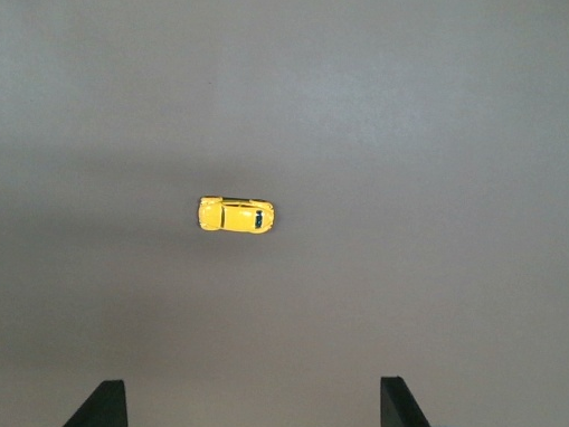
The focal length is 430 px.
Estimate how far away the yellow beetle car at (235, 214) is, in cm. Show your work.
Actual size ≈ 10.3 cm
Edges: (198, 213), (273, 217)
Apparent size = √((273 − 198)² + (217 − 213)²) = 75 px
Depth = focal length × actual size / apparent size = 430 × 10.3 / 75 = 59.1 cm
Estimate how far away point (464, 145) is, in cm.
60.5
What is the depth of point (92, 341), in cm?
66.8
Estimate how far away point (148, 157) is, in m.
0.607
